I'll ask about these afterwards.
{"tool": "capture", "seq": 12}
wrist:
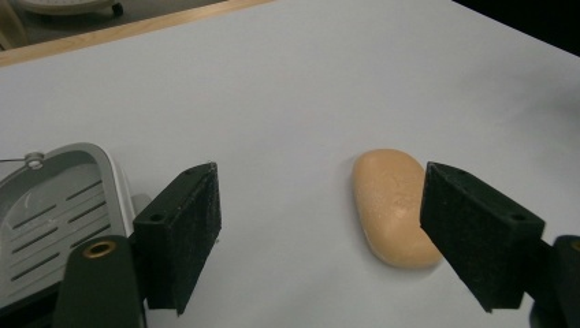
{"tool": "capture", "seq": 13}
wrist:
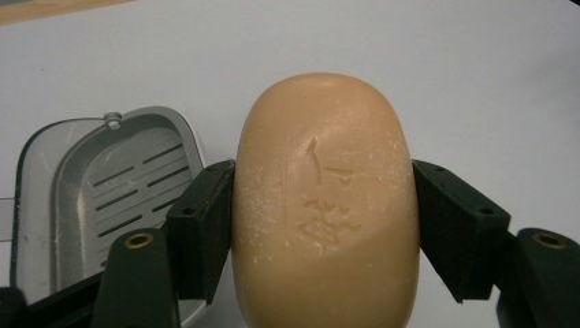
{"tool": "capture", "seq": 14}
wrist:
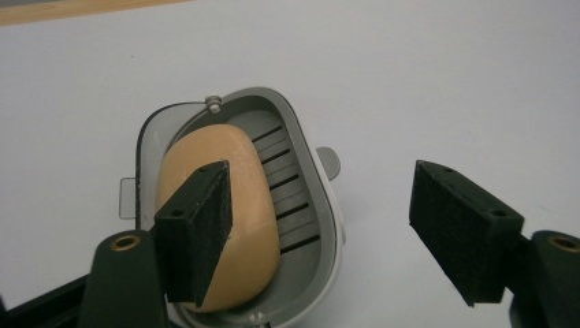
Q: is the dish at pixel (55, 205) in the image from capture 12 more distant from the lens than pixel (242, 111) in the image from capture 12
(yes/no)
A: no
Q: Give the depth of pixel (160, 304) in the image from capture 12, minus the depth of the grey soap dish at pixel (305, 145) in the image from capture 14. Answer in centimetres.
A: -8.7 centimeters
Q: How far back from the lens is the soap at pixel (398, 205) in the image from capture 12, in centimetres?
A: 19.2 centimeters
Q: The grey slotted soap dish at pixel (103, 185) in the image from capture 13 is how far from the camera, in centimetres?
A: 17.2 centimeters
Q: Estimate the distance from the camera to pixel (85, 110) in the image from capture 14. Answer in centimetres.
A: 22.4 centimeters
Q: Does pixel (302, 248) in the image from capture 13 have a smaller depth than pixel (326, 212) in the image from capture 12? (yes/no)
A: yes
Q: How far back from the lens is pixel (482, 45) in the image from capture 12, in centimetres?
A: 37.5 centimeters
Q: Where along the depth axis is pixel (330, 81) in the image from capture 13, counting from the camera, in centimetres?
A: 9.0 centimeters
